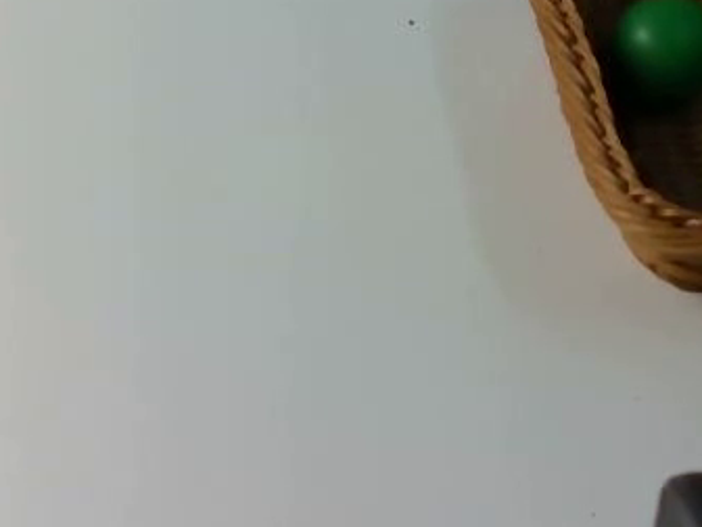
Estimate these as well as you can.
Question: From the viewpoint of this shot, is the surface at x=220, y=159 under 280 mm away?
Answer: nope

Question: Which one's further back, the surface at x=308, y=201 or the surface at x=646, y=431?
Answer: the surface at x=308, y=201

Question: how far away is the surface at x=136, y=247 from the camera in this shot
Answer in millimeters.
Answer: approx. 488 mm

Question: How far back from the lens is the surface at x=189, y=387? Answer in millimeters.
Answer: approx. 448 mm

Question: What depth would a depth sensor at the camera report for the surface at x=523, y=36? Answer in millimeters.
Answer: approx. 557 mm

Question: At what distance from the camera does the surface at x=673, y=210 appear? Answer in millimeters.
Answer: approx. 429 mm

